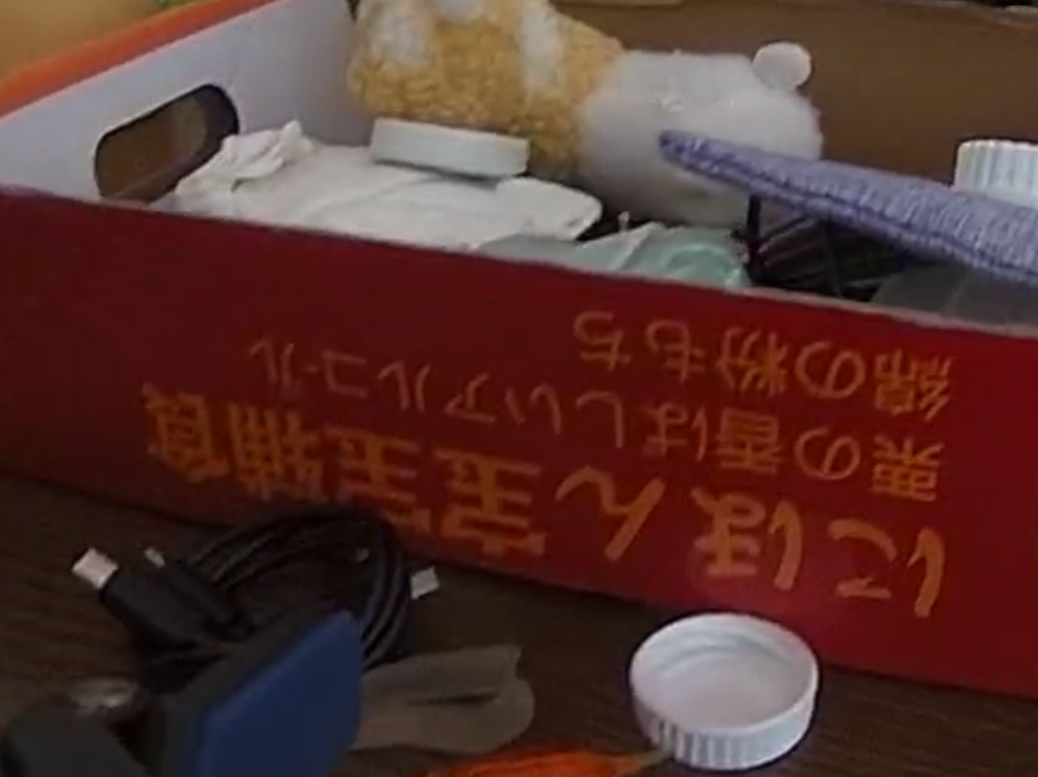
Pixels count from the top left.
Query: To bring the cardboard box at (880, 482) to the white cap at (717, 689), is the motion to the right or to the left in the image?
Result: Left
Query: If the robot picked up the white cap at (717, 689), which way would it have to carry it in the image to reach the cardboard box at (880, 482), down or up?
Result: Up
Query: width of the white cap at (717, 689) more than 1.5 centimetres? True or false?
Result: True
